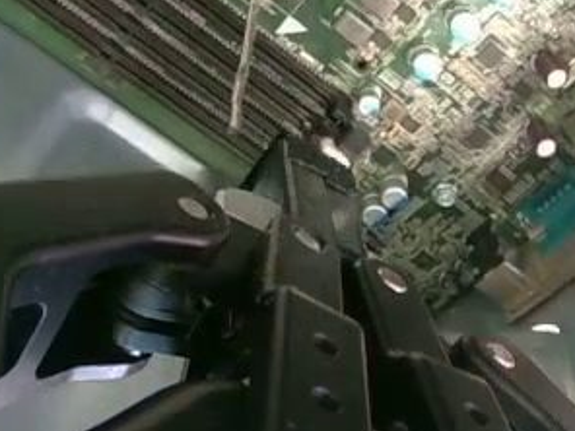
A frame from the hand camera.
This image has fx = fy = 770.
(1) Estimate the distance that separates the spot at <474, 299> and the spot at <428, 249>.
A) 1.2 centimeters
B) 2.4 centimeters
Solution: B) 2.4 centimeters
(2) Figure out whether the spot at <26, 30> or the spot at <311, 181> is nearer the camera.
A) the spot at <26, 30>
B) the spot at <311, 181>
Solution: B) the spot at <311, 181>
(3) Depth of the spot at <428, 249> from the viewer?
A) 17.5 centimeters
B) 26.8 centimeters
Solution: B) 26.8 centimeters
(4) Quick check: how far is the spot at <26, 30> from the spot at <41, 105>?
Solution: 2.7 centimeters
